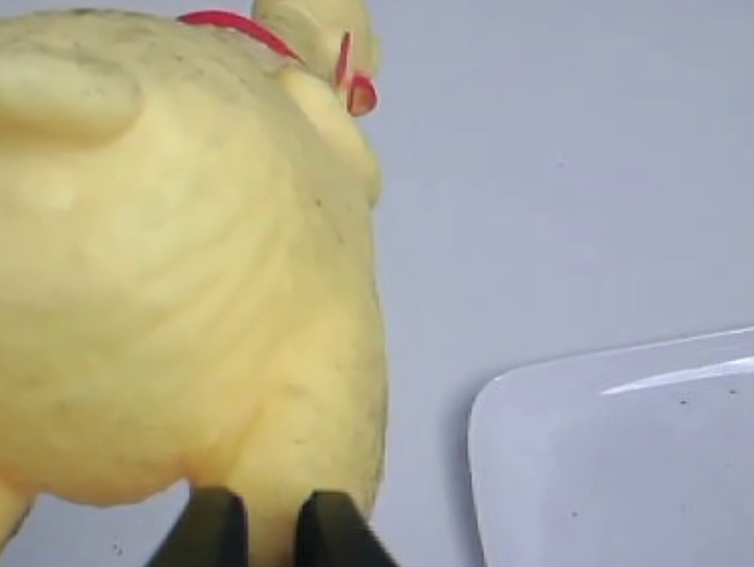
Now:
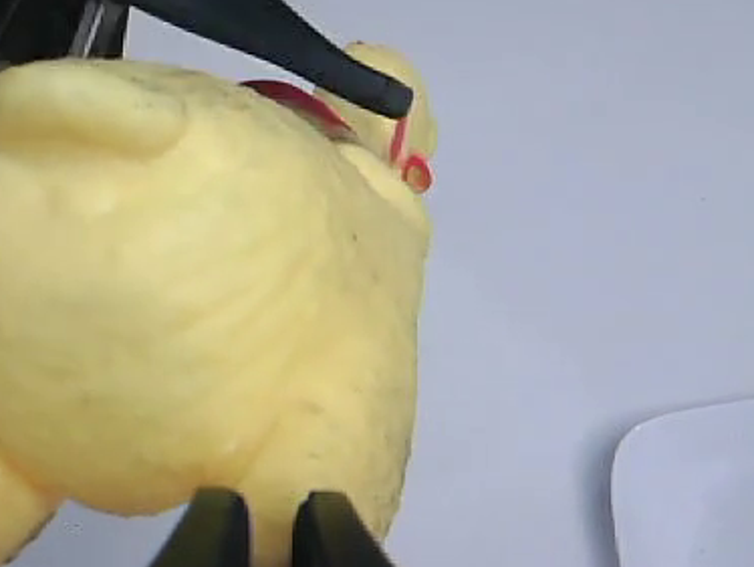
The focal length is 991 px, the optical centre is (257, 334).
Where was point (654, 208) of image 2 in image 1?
[514, 174]
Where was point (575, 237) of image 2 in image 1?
[440, 202]
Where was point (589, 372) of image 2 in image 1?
[452, 331]
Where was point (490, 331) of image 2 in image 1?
hidden
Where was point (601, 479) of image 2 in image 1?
[458, 433]
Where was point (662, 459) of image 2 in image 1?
[516, 410]
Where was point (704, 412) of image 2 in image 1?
[556, 366]
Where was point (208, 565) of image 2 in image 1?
on the gripper
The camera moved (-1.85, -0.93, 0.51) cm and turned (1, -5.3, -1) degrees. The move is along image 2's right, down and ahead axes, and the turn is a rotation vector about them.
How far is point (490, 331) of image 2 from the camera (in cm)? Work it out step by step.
In image 1: hidden, so can't triangulate
Depth ≈ 53.8 cm
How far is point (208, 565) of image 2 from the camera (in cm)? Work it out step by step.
In image 1: it moves with the camera, so can't triangulate
Depth ≈ 9.4 cm
